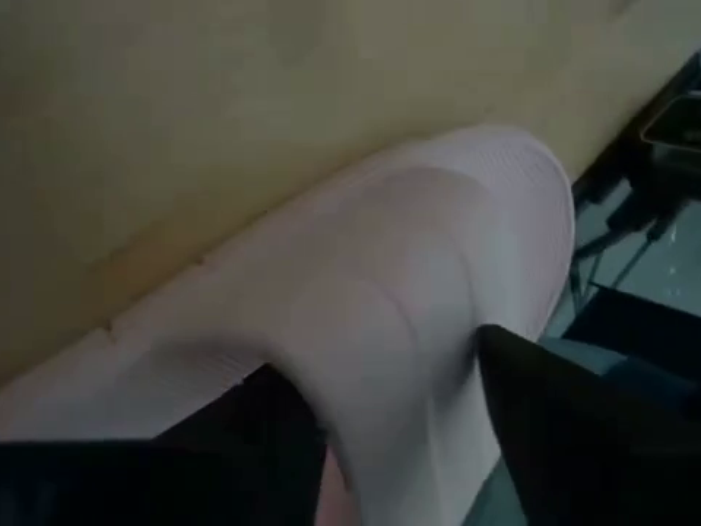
The depth of the spot at pixel (101, 247) is 113 millimeters.
The distance from the camera to the spot at pixel (698, 444) is 54 millimeters.
The estimated depth of the spot at pixel (498, 297) from the camera is 112 millimeters.
From the look of it, the spot at pixel (151, 409) is 94 millimeters from the camera.
From where the picture was taken, the spot at pixel (31, 385) is about 96 millimeters away.
In camera coordinates, the spot at pixel (587, 22) has a depth of 207 millimeters.
In this image, the depth of the spot at pixel (51, 246) is roughly 107 millimeters.
